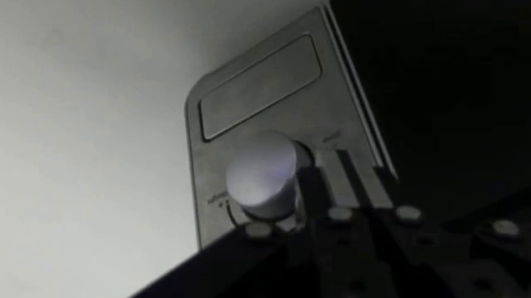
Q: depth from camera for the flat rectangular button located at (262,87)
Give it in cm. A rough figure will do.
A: 24 centimeters
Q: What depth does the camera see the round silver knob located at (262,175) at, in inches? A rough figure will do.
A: 8 inches
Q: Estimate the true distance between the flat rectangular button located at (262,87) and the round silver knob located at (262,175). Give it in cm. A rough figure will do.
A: 5 centimeters
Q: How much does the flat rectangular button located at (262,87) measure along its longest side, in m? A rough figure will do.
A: 0.06 meters
